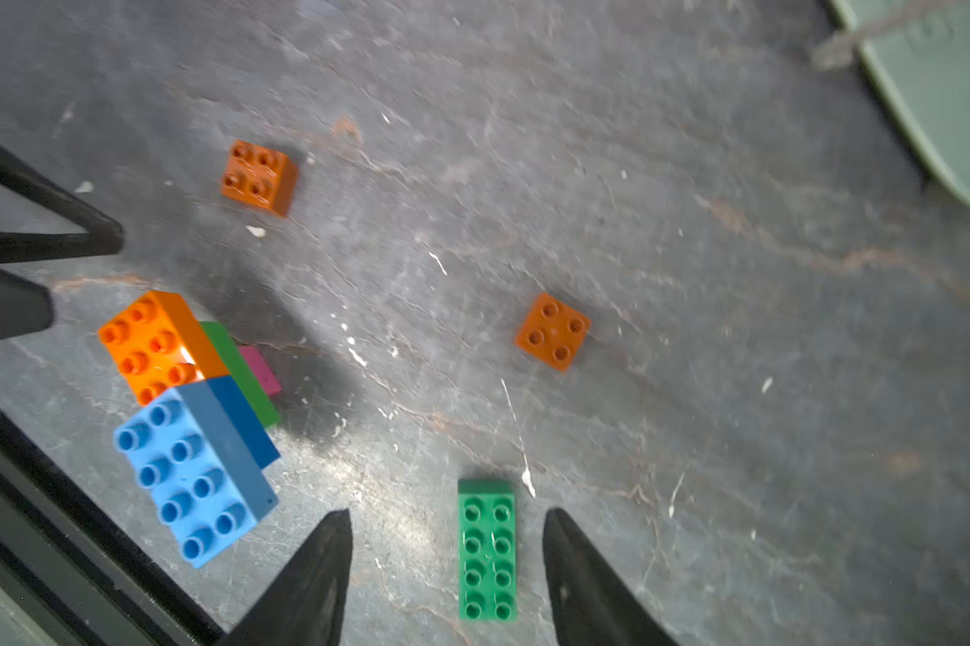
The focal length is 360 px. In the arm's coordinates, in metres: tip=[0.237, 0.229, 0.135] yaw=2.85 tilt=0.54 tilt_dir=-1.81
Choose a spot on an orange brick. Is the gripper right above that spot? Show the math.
Orange brick: pixel (155, 339)
Going straight down, the gripper lands at: (453, 427)
Offset right in the picture ≈ -0.137 m
Offset up in the picture ≈ 0.047 m
Picture right, in the arm's axes = (cos(yaw), sin(yaw)) = (cos(2.85), sin(2.85)) = (-0.958, 0.287)
Picture up, in the arm's axes = (-sin(yaw), cos(yaw)) = (-0.287, -0.958)
Move = offset right × picture right + offset up × picture up = -0.137 × (-0.958, 0.287) + 0.047 × (-0.287, -0.958) = (0.118, -0.084) m
New position = tip + move = (0.237, 0.229) + (0.118, -0.084) = (0.355, 0.145) m
Length of the move = √(0.118² + (-0.084)²) = 0.145 m
Lined up (within 0.02 m)? 0.145 ≥ 0.02, so no
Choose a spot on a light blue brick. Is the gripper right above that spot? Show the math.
Light blue brick: pixel (184, 447)
Going straight down, the gripper lands at: (453, 427)
Offset right in the picture ≈ -0.108 m
Offset up in the picture ≈ 0.006 m, after correcting for the viewing angle (in raw pixels, the point is below the landing spot)
Picture right, in the arm's axes = (cos(yaw), sin(yaw)) = (cos(2.85), sin(2.85)) = (-0.958, 0.287)
Picture up, in the arm's axes = (-sin(yaw), cos(yaw)) = (-0.287, -0.958)
Move = offset right × picture right + offset up × picture up = -0.108 × (-0.958, 0.287) + 0.006 × (-0.287, -0.958) = (0.102, -0.037) m
New position = tip + move = (0.237, 0.229) + (0.102, -0.037) = (0.339, 0.192) m
Length of the move = √(0.102² + (-0.037)²) = 0.109 m
Lined up (within 0.02 m)? 0.109 ≥ 0.02, so no
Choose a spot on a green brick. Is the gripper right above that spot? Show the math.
Green brick: pixel (485, 496)
Going straight down, the gripper lands at: (453, 427)
Offset right in the picture ≈ 0.019 m
Offset up in the picture ≈ -0.031 m
Picture right, in the arm's axes = (cos(yaw), sin(yaw)) = (cos(2.85), sin(2.85)) = (-0.958, 0.287)
Picture up, in the arm's axes = (-sin(yaw), cos(yaw)) = (-0.287, -0.958)
Move = offset right × picture right + offset up × picture up = 0.019 × (-0.958, 0.287) + (-0.031) × (-0.287, -0.958) = (-0.009, 0.035) m
New position = tip + move = (0.237, 0.229) + (-0.009, 0.035) = (0.228, 0.264) m
Length of the move = √((-0.009)² + 0.035²) = 0.036 m
Lined up (within 0.02 m)? 0.036 ≥ 0.02, so no
